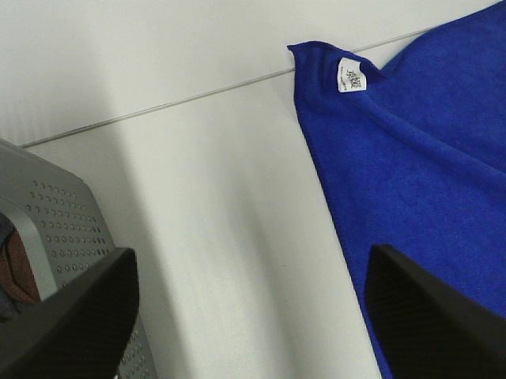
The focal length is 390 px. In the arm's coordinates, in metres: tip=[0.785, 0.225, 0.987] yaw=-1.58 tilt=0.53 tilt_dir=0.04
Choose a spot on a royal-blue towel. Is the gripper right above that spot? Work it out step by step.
Royal-blue towel: at (408, 150)
Going straight down, the gripper lands at: (252, 248)
Offset right in the picture ~ 0.154 m
Offset up in the picture ~ 0.099 m
Picture right, in the arm's axes = (cos(yaw), sin(yaw)) = (cos(-1.58), sin(-1.58)) = (-0.009, -1.000)
Picture up, in the arm's axes = (-sin(yaw), cos(yaw)) = (1.000, -0.009)
Move = offset right * picture right + offset up * picture up = 0.154 * (-0.009, -1.000) + 0.099 * (1.000, -0.009) = (0.098, -0.155) m
Target = tip + move = (0.785, 0.225) + (0.098, -0.155) = (0.883, 0.070) m
Length of the move = sqrt(0.098**2 + (-0.155)**2) = 0.183 m
Lined up (within 0.02 m)? 0.183 >= 0.02, so no
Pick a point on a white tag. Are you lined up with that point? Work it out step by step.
White tag: at (352, 80)
Going straight down, the gripper lands at: (252, 248)
Offset right in the picture ~ 0.100 m
Offset up in the picture ~ 0.172 m
Picture right, in the arm's axes = (cos(yaw), sin(yaw)) = (cos(-1.58), sin(-1.58)) = (-0.009, -1.000)
Picture up, in the arm's axes = (-sin(yaw), cos(yaw)) = (1.000, -0.009)
Move = offset right * picture right + offset up * picture up = 0.100 * (-0.009, -1.000) + 0.172 * (1.000, -0.009) = (0.171, -0.102) m
Target = tip + move = (0.785, 0.225) + (0.171, -0.102) = (0.956, 0.123) m
Length of the move = sqrt(0.171**2 + (-0.102)**2) = 0.199 m
Lined up (within 0.02 m)? 0.199 >= 0.02, so no
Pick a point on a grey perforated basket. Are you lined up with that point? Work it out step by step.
Grey perforated basket: at (51, 207)
Going straight down, the gripper lands at: (252, 248)
Offset right in the picture ~ -0.135 m
Offset up in the picture ~ 0.029 m
Picture right, in the arm's axes = (cos(yaw), sin(yaw)) = (cos(-1.58), sin(-1.58)) = (-0.009, -1.000)
Picture up, in the arm's axes = (-sin(yaw), cos(yaw)) = (1.000, -0.009)
Move = offset right * picture right + offset up * picture up = -0.135 * (-0.009, -1.000) + 0.029 * (1.000, -0.009) = (0.030, 0.135) m
Target = tip + move = (0.785, 0.225) + (0.030, 0.135) = (0.815, 0.360) m
Length of the move = sqrt(0.030**2 + 0.135**2) = 0.138 m
Lined up (within 0.02 m)? 0.138 >= 0.02, so no
